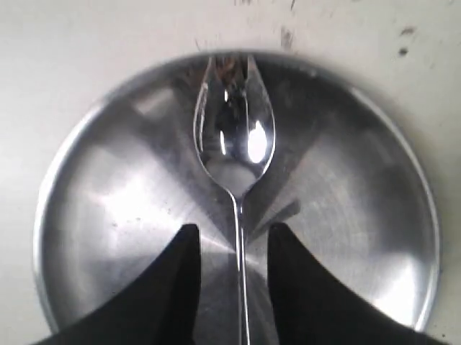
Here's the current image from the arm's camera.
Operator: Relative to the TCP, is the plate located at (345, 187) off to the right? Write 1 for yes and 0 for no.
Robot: 1
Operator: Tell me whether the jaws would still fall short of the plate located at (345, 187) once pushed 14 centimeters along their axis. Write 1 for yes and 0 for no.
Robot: 0
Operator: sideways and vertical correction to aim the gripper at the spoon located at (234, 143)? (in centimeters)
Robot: Roughly 0 centimeters to the right and 2 centimeters up.
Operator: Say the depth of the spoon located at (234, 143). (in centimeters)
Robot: Approximately 17 centimeters.
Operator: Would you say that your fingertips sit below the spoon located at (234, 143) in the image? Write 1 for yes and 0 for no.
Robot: 1.
